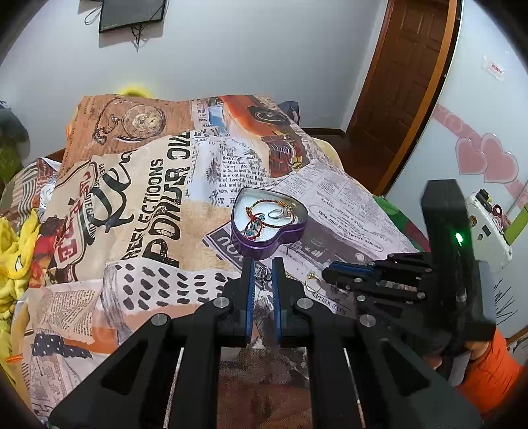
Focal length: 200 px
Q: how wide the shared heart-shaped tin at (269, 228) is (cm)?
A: 9.6
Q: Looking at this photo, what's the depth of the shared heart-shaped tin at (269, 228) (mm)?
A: 251
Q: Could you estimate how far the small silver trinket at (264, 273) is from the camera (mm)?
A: 225
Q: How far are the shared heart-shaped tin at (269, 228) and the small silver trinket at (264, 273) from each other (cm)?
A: 5.7
